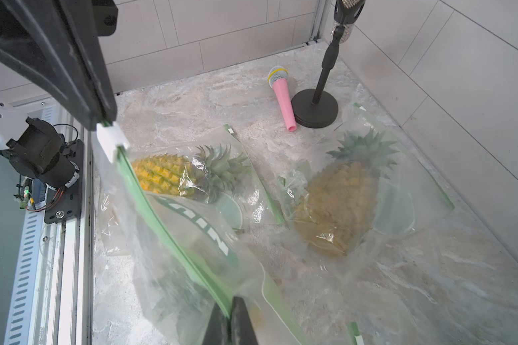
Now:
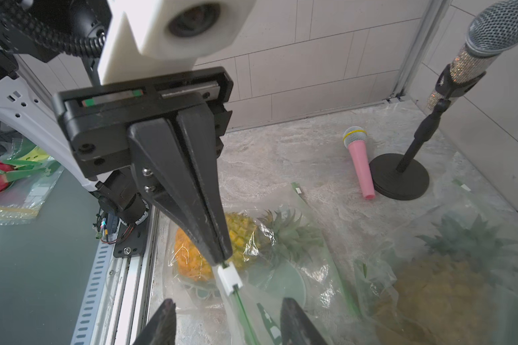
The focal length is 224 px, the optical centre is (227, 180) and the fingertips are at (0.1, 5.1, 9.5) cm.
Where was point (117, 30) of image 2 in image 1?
out of view
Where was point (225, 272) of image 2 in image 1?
[106, 132]
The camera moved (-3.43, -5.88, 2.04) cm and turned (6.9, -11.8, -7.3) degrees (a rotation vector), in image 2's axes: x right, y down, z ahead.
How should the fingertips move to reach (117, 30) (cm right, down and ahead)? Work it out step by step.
Same point in image 1: out of view, so can't triangulate
Depth ≈ 8.9 cm
Right of the camera ≈ -4.3 cm
Down from the camera ≈ -5.6 cm
From the fingertips = (right, down, depth) - fingertips = (-4.3, -5.6, 8.9) - (0.1, 5.1, 9.5) = (-4.4, -10.7, -0.6) cm
Between the fingers? no
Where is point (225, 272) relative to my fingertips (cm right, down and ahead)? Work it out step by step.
Same point in image 1: (106, 132)
Lens distortion: small, but non-square pixels can throw off triangulation
Depth ≈ 12.5 cm
Right of the camera ≈ -0.1 cm
Down from the camera ≈ 4.8 cm
From the fingertips = (right, down, depth) - fingertips = (-0.1, 4.8, 12.5) - (0.1, 5.1, 9.5) = (-0.2, -0.3, 3.0) cm
Between the fingers? no
